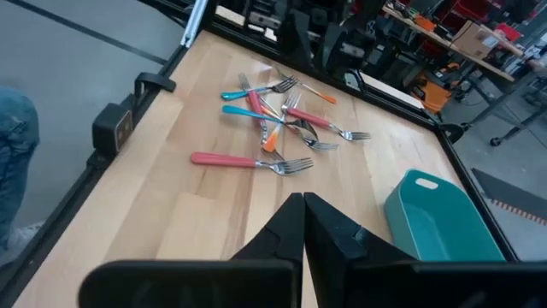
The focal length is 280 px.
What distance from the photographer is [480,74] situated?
3.54 metres

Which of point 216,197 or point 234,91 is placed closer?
point 216,197

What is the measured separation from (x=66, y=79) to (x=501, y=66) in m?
4.07

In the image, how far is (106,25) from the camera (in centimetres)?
196.8

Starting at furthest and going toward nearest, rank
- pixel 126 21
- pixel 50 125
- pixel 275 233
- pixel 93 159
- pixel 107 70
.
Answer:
pixel 126 21, pixel 107 70, pixel 50 125, pixel 93 159, pixel 275 233

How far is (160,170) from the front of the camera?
0.36 metres

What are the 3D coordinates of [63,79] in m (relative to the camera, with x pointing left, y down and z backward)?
(1.165, -0.412, -1.500)

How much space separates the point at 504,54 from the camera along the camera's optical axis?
120.57 inches

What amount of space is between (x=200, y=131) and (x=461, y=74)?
3517 mm

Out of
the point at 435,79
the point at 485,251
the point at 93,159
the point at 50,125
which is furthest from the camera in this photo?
the point at 435,79

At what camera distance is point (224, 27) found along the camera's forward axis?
0.67 metres

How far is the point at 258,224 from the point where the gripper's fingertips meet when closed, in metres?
0.28

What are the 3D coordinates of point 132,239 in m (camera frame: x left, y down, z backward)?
(0.154, 0.091, -0.294)

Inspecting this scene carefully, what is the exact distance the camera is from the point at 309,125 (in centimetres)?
56.2

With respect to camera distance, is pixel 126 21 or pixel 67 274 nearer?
pixel 67 274

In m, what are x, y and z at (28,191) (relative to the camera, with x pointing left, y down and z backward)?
(0.951, 0.141, -1.050)

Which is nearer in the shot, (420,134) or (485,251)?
(485,251)

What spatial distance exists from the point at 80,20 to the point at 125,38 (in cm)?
29.0

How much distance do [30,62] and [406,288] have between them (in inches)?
80.59

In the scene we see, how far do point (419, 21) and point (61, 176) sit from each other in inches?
122.93

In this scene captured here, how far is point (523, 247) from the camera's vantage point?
2260mm

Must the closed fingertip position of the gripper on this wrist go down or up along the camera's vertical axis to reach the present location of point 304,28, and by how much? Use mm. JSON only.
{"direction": "up", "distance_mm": 181}

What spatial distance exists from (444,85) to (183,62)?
333.9 cm

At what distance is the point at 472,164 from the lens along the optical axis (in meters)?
2.87

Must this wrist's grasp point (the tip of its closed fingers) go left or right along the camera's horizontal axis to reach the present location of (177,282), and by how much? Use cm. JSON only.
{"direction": "left", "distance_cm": 2.3}

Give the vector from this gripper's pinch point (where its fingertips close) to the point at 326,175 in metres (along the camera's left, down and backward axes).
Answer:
(-0.080, 0.020, -0.388)

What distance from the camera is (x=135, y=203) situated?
32.2 centimetres
